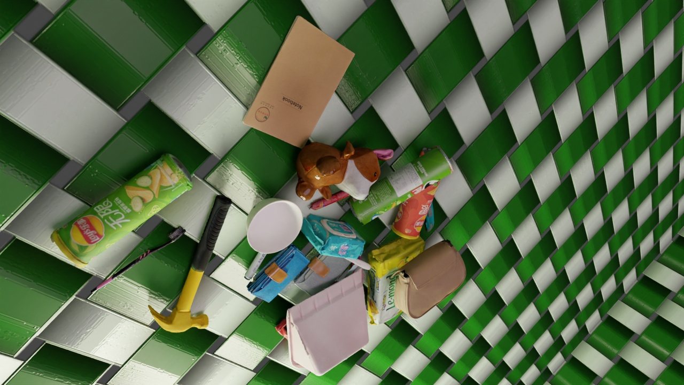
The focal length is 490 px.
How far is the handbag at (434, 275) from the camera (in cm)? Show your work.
Edge pixels: (395, 305), (460, 254)
Real size: about 20.6 cm
Size in pixels = sqrt((460 - 395)^2 + (305 - 254)^2) = 83 px
Depth = focal length * real size / size in pixels = 490 * 20.6 / 83 = 121.6 cm
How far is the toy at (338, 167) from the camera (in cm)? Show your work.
Edge pixels: (296, 158), (392, 156)
Real size: about 19.2 cm
Size in pixels = sqrt((392 - 296)^2 + (158 - 156)^2) = 96 px
Depth = focal length * real size / size in pixels = 490 * 19.2 / 96 = 98.0 cm
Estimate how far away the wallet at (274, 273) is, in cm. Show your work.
Edge pixels: (254, 296), (300, 251)
Real size: about 13.9 cm
Size in pixels = sqrt((300 - 254)^2 + (296 - 251)^2) = 64 px
Depth = focal length * real size / size in pixels = 490 * 13.9 / 64 = 106.4 cm
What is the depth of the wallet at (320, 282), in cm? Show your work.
Edge pixels: (344, 258), (309, 294)
Real size: about 11.7 cm
Size in pixels = sqrt((344 - 309)^2 + (294 - 258)^2) = 50 px
Depth = focal length * real size / size in pixels = 490 * 11.7 / 50 = 114.7 cm
